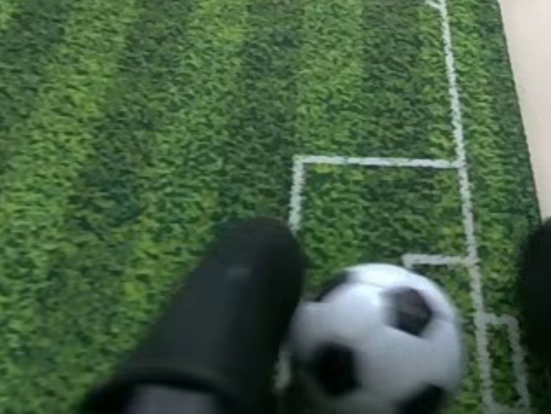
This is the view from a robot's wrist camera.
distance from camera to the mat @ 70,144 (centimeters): 13.5
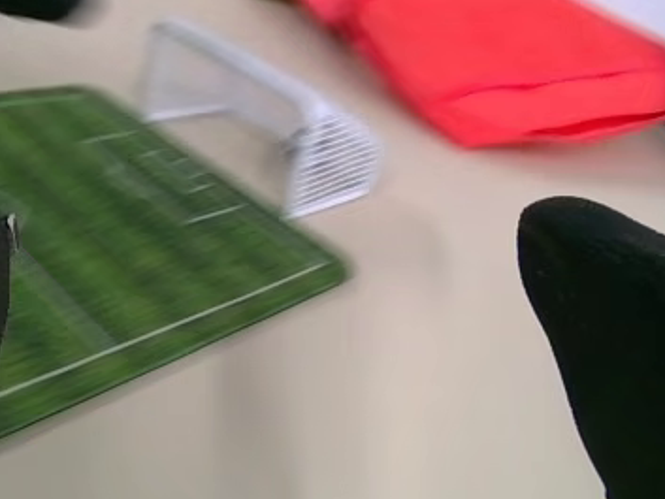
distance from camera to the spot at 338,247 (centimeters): 32.5
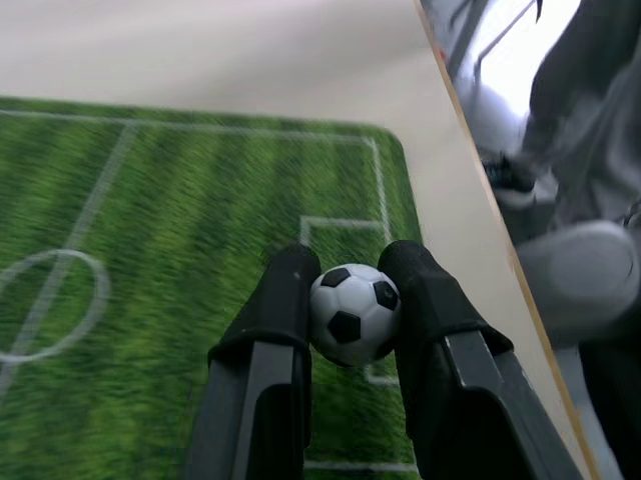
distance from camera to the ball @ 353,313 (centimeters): 7.7
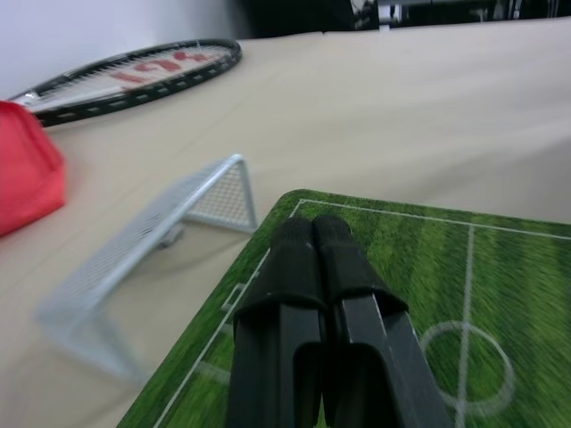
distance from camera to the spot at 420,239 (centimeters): 17.6
